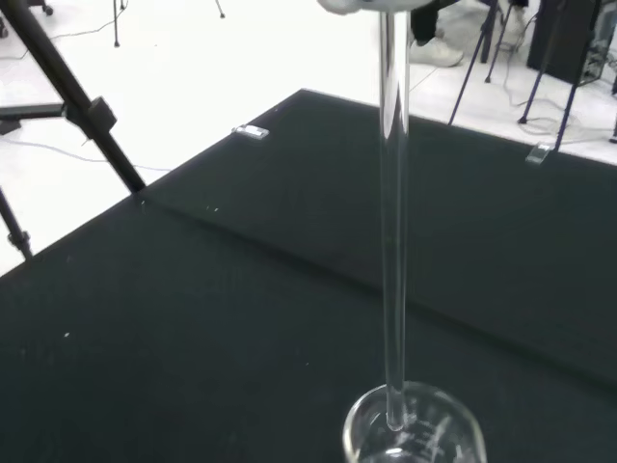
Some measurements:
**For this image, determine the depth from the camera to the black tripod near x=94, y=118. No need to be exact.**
63 centimeters

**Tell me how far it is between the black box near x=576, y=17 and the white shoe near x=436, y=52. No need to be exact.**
67 centimeters

